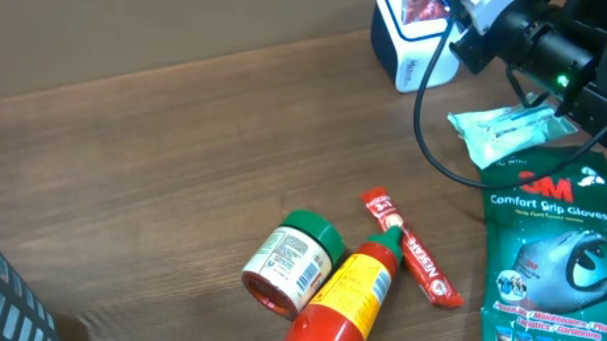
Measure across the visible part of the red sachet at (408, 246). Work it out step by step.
True size ~ 15.1 cm
Opposite edges: (369, 191), (451, 307)
Size in pixels = sqrt((451 - 369)**2 + (307 - 191)**2) = 142 px
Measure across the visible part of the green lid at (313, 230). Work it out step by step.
True size ~ 6.3 cm
Opposite edges: (290, 213), (343, 252)
Size in pixels = sqrt((343 - 290)**2 + (252 - 213)**2) = 66 px
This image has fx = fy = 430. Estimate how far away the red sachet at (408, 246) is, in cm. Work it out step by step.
Depth = focal length * true size / size in pixels = 430 * 15.1 / 142 = 45.7 cm
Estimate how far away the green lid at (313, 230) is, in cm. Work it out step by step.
Depth = focal length * true size / size in pixels = 430 * 6.3 / 66 = 41.0 cm
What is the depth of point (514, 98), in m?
0.554
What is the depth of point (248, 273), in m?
0.383
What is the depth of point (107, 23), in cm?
56.9
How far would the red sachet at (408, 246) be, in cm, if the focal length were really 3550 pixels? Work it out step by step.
Depth = focal length * true size / size in pixels = 3550 * 15.1 / 142 = 377.5 cm
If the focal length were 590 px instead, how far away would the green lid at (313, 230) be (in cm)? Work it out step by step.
Depth = focal length * true size / size in pixels = 590 * 6.3 / 66 = 56.3 cm
